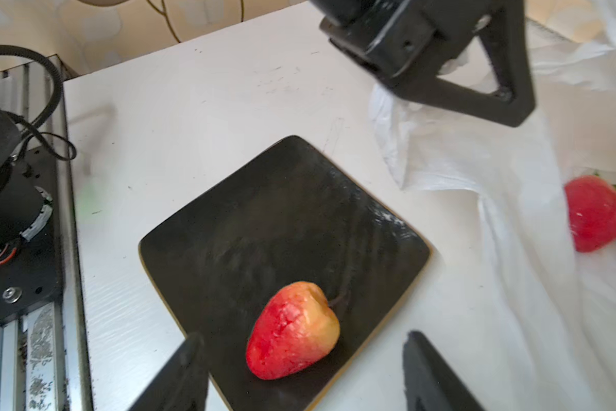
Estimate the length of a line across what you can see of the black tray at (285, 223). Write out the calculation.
Real size: about 20.4 cm
Opposite edges: (190, 202), (354, 355)
Size in the image = sqrt((354 - 190)^2 + (355 - 202)^2) = 224 px
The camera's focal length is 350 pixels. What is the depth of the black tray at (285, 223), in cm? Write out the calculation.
Depth = focal length * real size / size in the image = 350 * 20.4 / 224 = 31.9 cm
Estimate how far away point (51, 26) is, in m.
0.544
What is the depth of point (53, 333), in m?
0.302
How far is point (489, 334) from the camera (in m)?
0.286
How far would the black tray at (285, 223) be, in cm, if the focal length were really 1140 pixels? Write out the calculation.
Depth = focal length * real size / size in the image = 1140 * 20.4 / 224 = 103.8 cm
